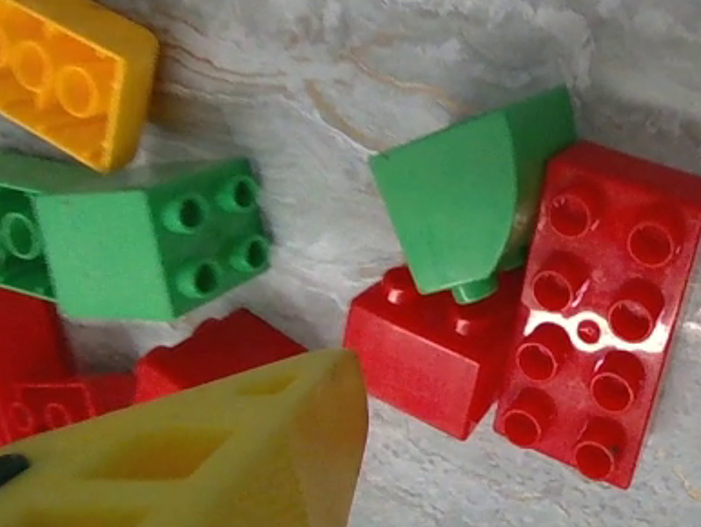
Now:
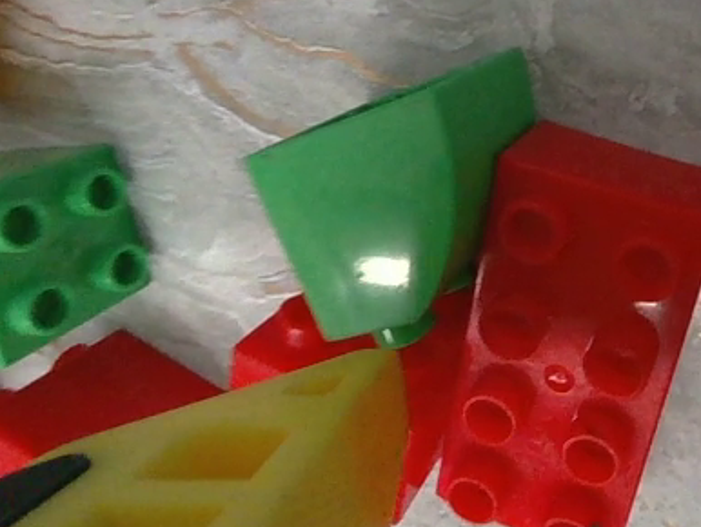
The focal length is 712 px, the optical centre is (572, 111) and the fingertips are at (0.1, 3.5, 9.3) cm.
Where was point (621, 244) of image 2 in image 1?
[637, 227]
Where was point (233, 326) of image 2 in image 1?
[331, 304]
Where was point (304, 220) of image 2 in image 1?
[409, 205]
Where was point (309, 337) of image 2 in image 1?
[407, 294]
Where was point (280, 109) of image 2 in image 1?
[381, 131]
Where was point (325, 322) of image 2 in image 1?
[420, 281]
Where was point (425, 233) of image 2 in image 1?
[494, 216]
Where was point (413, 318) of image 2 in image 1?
[483, 277]
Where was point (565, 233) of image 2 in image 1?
[596, 218]
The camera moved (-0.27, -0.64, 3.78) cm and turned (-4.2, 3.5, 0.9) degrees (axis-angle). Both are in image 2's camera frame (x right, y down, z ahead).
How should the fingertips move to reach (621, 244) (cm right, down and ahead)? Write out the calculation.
Match in image 1: (637, 227)
Lens distortion: small
Without the rotation = (637, 227) rotated by (4.2, -3.5, -0.9) degrees = (594, 173)
Disparity in y = 173 - 244 = -71 px
Pixels from centre = 173 - 111 = 62 px
Depth = (focal length · move down - pixels from centre · move ahead) / disparity = (712 · (-0.64) - 62 · 3.78) / (-71) = (-455.68 - 234.36) / (-71) = -690.04 / (-71) = 9.7 cm
Right of the camera = (x - centre x) · depth / focal length = (621 - 572) · 9.7 / 712 = 0.7 cm
Down from the camera = (y - centre y) · depth / focal length = (244 - 111) · 9.7 / 712 = 1.8 cm
From the fingertips = (right, down, depth) - fingertips = (0.7, 1.8, 9.7) - (0.1, 3.5, 9.3) = (0.6, -1.7, 0.4) cm
Between the fingers? maybe
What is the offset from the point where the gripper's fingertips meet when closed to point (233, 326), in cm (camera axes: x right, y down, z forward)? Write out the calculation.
Match in image 1: (331, 304)
Lens distortion: small
Without the rotation = (331, 304) rotated by (4.2, -3.5, -0.9) degrees = (289, 257)
Disparity in y = 257 - 326 = -69 px
Pixels from centre = 257 - 111 = 146 px
Depth = (focal length · move down - pixels from centre · move ahead) / disparity = (712 · (-0.64) - 146 · 3.78) / (-69) = (-455.68 - 551.88) / (-69) = -1007.56 / (-69) = 14.6 cm
Right of the camera = (x - centre x) · depth / focal length = (233 - 572) · 14.6 / 712 = -7.0 cm
Down from the camera = (y - centre y) · depth / focal length = (326 - 111) · 14.6 / 712 = 4.4 cm
From the fingertips = (right, down, depth) - fingertips = (-7.0, 4.4, 14.6) - (0.1, 3.5, 9.3) = (-7.1, 0.9, 5.3) cm
Between the fingers? no
